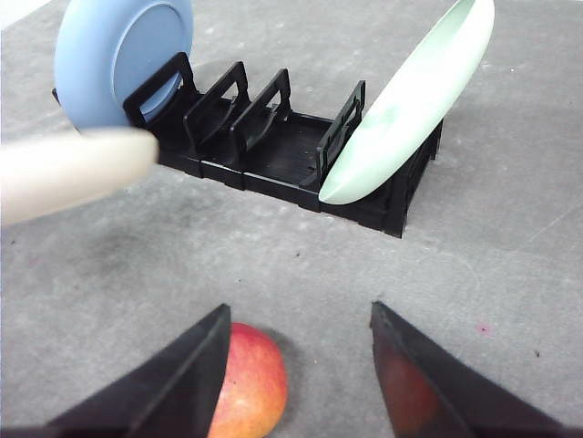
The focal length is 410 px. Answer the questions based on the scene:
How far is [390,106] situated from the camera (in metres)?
0.352

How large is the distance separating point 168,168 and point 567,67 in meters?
0.475

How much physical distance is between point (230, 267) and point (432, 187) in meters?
0.204

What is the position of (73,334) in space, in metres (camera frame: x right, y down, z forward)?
(-0.189, 0.097, 0.346)

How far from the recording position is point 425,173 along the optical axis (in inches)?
16.03

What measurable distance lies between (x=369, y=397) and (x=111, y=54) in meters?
0.360

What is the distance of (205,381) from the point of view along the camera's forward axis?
0.324 feet

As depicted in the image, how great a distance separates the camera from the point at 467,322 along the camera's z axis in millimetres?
309

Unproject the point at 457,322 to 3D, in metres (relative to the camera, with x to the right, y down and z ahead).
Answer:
(0.119, 0.078, 0.310)

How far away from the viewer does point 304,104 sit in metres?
0.503

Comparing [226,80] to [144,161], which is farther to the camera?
[226,80]

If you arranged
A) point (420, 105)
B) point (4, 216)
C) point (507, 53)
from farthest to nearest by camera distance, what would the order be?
point (507, 53), point (4, 216), point (420, 105)

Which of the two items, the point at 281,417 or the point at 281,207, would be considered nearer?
the point at 281,417

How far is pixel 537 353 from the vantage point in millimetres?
288

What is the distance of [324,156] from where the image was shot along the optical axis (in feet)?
1.163

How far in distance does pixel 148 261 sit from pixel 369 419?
23.5 centimetres

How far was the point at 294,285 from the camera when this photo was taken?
1.141ft

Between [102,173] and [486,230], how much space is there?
12.36 inches

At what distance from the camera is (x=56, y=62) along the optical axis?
1.187ft

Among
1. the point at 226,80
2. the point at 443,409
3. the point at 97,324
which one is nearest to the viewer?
the point at 443,409

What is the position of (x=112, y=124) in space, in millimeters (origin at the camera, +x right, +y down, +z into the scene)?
(-194, -97, 429)

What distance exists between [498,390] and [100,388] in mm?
318

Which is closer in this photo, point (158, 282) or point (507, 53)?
point (158, 282)
